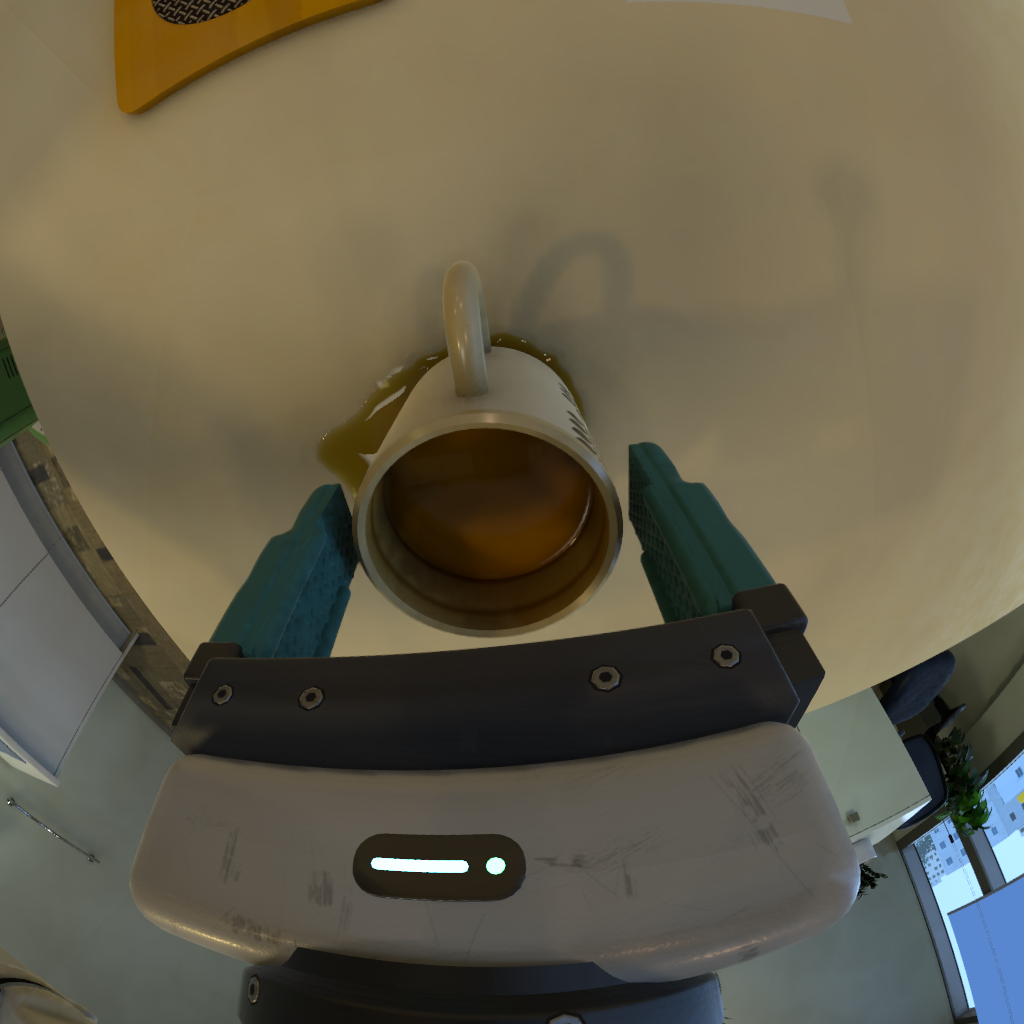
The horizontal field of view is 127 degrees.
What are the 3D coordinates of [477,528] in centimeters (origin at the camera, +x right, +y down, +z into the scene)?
(-1.2, 0.6, 16.5)

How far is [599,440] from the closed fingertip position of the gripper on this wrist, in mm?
95

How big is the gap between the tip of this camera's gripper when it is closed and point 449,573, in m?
0.038

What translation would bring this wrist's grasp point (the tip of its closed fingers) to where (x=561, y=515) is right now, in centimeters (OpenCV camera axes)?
(2.6, 0.5, 1.0)

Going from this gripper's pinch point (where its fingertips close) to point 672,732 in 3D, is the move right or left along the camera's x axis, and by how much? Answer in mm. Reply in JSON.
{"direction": "right", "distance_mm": 28}

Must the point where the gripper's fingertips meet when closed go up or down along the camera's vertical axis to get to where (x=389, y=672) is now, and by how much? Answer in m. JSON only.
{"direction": "down", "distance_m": 0.028}

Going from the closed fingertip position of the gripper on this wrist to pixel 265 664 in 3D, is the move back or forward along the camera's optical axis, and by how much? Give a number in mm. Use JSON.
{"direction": "back", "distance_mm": 86}

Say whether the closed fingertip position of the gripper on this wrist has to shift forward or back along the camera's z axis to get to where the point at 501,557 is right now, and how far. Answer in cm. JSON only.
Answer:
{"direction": "forward", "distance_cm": 1.9}

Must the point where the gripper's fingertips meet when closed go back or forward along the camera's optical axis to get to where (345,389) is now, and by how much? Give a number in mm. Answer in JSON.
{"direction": "forward", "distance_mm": 54}

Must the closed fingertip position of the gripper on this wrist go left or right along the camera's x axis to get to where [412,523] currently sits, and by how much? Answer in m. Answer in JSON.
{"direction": "left", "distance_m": 0.027}

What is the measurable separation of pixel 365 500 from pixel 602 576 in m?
0.075

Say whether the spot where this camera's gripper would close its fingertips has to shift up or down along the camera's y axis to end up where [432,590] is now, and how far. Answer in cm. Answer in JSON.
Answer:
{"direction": "down", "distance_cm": 3.2}

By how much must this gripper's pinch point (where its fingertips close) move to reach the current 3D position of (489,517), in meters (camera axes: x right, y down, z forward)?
(0.000, 0.006, 0.010)

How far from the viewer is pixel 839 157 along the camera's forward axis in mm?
142

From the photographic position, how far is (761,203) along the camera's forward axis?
16.1 cm

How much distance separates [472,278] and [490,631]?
0.111 metres

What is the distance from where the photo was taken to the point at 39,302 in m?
0.157

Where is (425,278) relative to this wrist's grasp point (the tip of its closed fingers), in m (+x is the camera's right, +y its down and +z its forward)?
(-0.029, -0.098, 0.029)

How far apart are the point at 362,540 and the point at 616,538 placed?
7.5 cm

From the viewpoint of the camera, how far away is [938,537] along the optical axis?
0.272 metres
